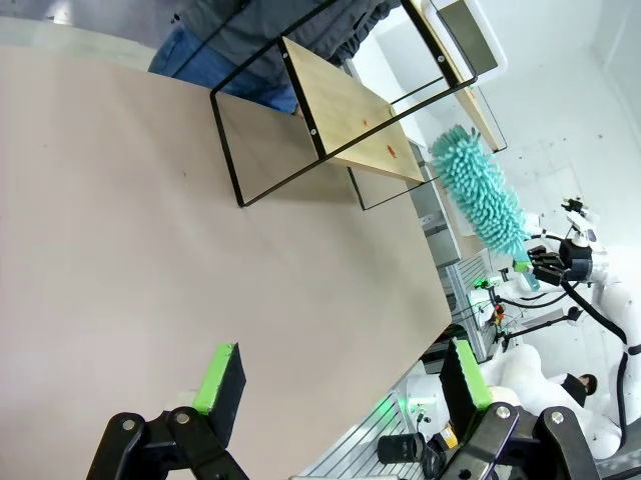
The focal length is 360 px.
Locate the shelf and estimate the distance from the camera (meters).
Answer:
[341, 110], 0.514 meters

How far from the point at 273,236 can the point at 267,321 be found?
14.7 cm

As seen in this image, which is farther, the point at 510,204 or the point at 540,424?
the point at 510,204

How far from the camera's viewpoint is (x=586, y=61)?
8.759 ft

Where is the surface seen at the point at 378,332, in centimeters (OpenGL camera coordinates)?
(10.6, -15.5, -74.3)

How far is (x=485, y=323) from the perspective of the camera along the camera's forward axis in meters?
2.360

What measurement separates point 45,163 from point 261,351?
0.356 meters

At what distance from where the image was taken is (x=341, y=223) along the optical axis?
78.2cm

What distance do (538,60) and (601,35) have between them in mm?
833

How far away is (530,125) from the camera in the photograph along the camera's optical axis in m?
3.128

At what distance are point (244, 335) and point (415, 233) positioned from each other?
87.5 cm

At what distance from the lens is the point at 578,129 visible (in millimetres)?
2836

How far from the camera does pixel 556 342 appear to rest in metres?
3.024

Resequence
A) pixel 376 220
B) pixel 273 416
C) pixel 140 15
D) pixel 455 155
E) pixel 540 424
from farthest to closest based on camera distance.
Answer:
pixel 140 15 → pixel 376 220 → pixel 455 155 → pixel 273 416 → pixel 540 424

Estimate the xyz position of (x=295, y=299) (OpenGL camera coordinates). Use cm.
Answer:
(-5.0, -6.5, -56.7)

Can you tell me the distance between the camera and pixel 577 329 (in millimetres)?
2904

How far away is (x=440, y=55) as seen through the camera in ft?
1.172

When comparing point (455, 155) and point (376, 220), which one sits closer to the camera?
point (455, 155)
